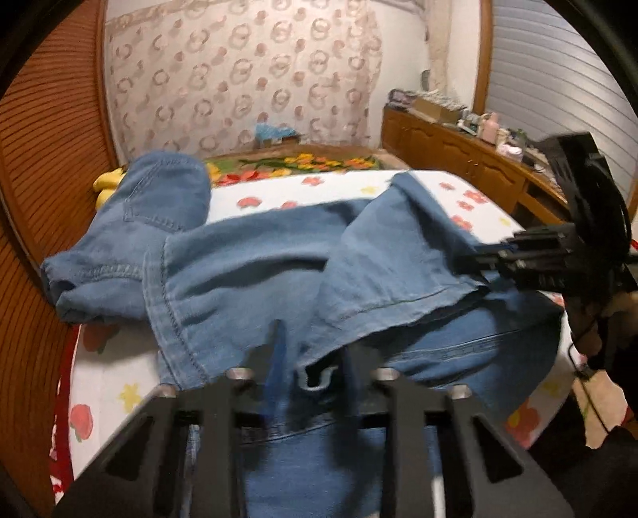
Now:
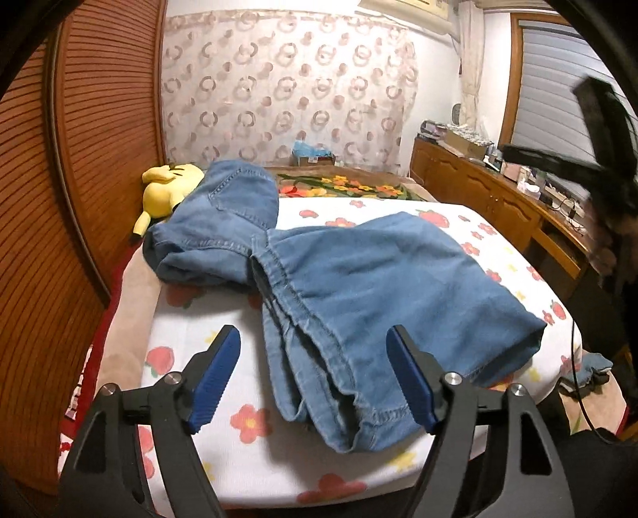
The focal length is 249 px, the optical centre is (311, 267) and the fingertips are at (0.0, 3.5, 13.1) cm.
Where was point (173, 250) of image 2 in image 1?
[65, 288]
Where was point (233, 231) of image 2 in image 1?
[132, 248]
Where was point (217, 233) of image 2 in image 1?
[111, 255]
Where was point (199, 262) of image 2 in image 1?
[87, 302]
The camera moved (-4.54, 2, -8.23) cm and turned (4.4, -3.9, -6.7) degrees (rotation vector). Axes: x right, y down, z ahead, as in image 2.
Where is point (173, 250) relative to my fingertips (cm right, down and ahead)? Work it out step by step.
Match in image 1: (65, 288)
Lens distortion: too large to triangulate
Estimated depth ≈ 20.8 cm
Right of the camera ≈ -13.1 cm
Down from the camera ≈ -1.6 cm
Offset = (right, down, depth) - fingertips = (-13.1, -1.6, 20.8) - (0.0, 3.5, 13.1) = (-13.1, -5.1, 7.7) cm
Would the fingertips close on that exact spot? no
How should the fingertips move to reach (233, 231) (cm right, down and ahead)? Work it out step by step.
Match in image 1: (132, 248)
Lens distortion: too large to triangulate
Estimated depth ≈ 25.1 cm
Right of the camera ≈ -8.3 cm
Down from the camera ≈ -3.9 cm
Offset = (right, down, depth) - fingertips = (-8.3, -3.9, 25.1) - (0.0, 3.5, 13.1) = (-8.3, -7.4, 12.0) cm
Would the fingertips close on that exact spot? no
